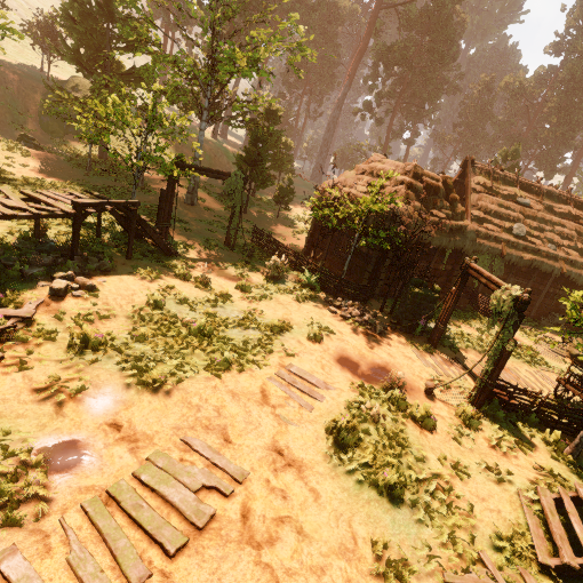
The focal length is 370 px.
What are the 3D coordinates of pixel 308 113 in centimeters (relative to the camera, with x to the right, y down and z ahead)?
(279, -2807, 5808)

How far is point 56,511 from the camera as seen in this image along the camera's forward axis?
5313 millimetres

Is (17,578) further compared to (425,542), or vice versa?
(425,542)

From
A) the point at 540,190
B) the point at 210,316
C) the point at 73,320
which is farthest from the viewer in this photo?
the point at 540,190

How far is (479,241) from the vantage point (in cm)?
2016

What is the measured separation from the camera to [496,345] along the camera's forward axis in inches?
401

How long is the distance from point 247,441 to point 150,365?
285cm

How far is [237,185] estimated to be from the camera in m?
18.0

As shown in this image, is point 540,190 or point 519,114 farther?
point 519,114

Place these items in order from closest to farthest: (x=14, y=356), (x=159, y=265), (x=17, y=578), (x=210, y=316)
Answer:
(x=17, y=578), (x=14, y=356), (x=210, y=316), (x=159, y=265)

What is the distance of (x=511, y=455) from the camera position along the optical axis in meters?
8.80

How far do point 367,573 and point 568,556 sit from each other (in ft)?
11.8

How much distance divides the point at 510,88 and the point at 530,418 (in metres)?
61.8

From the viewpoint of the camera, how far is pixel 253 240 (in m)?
21.6

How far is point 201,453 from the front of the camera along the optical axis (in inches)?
263

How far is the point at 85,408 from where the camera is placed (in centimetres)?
703

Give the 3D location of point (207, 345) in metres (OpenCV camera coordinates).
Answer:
(-2.17, 1.43, 9.75)

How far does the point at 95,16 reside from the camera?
26.4 metres

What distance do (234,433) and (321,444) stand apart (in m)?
1.83

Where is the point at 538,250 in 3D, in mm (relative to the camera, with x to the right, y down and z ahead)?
(14760, -2409, 20806)

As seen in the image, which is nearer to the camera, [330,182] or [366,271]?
[366,271]

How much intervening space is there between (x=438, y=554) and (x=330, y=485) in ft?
6.79

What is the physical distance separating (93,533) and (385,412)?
6169 mm
